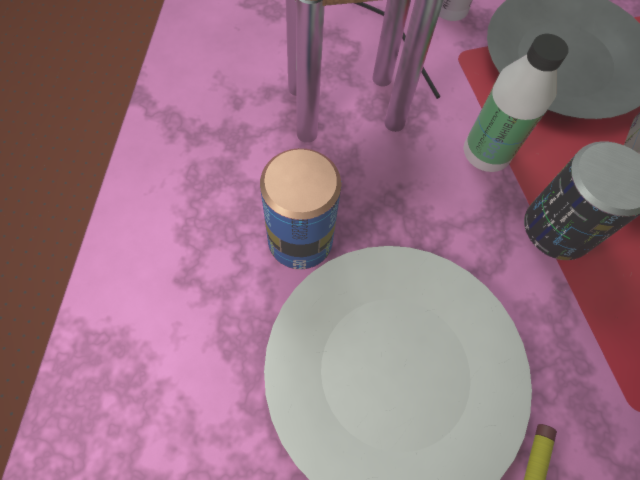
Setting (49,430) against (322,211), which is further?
(49,430)

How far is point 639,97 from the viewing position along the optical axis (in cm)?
58.6

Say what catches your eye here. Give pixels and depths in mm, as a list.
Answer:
- bottle [516, 104]: 462 mm
- plate [397, 371]: 467 mm

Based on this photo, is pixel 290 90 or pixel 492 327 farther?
pixel 290 90

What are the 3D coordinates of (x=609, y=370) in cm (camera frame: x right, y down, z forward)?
(27.3, 12.3, 47.9)

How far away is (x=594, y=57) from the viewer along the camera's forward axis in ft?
2.062

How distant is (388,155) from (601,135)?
25.1cm

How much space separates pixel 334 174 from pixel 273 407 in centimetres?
20.6

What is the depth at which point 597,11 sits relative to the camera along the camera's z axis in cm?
64.6

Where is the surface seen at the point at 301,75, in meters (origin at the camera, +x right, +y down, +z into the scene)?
(-0.017, -0.153, 0.472)

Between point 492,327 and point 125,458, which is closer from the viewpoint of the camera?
point 125,458

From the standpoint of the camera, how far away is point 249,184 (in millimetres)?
544

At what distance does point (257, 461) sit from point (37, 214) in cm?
100.5

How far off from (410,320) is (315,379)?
10.7 cm

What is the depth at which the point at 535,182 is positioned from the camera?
55.7 cm

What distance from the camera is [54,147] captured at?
4.164 feet

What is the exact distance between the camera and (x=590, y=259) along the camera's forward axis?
0.523 meters

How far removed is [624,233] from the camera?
1.760ft
